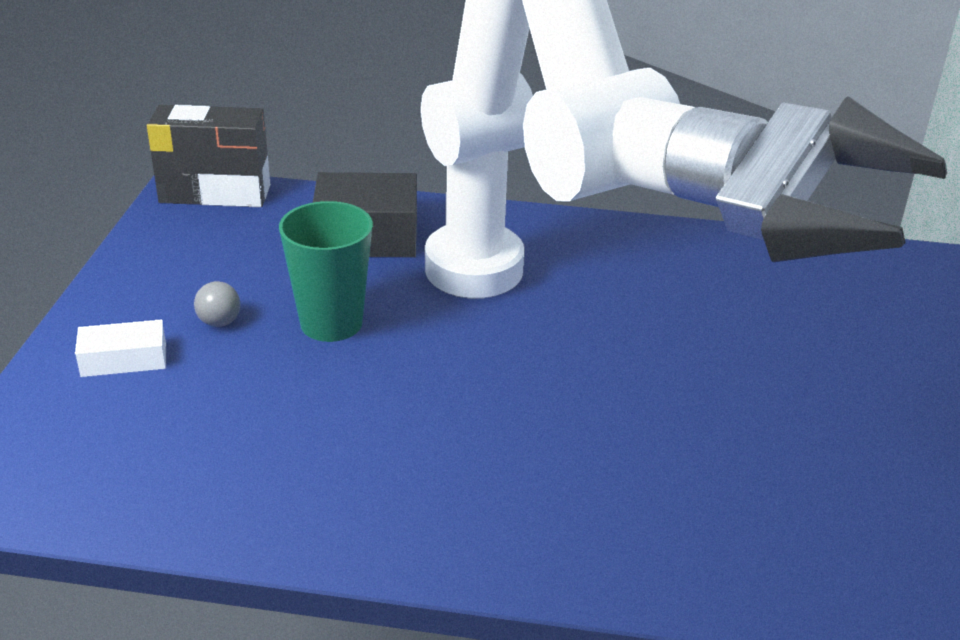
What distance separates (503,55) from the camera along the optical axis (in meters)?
1.028

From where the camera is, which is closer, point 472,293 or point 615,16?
point 472,293

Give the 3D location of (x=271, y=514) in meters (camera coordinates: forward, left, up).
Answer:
(0.931, 0.163, -0.152)

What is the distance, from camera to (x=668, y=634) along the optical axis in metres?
0.846

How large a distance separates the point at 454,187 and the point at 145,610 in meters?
1.124

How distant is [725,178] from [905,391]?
452mm

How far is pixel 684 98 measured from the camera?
3.556m

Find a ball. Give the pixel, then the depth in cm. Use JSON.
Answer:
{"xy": [217, 304], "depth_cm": 110.1}

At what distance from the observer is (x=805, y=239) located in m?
0.683

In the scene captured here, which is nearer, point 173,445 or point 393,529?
point 393,529

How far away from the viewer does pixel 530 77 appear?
3.649 meters

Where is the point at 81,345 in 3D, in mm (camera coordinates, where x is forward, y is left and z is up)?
(1057, 354, -23)

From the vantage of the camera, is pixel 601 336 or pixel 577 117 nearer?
pixel 577 117

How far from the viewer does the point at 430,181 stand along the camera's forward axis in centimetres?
310.6

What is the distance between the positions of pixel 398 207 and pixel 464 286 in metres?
0.114

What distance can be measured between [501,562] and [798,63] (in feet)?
9.158

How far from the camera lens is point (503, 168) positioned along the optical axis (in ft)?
3.702

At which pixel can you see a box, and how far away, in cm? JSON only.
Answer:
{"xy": [209, 155], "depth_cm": 127.5}

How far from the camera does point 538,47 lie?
0.843m
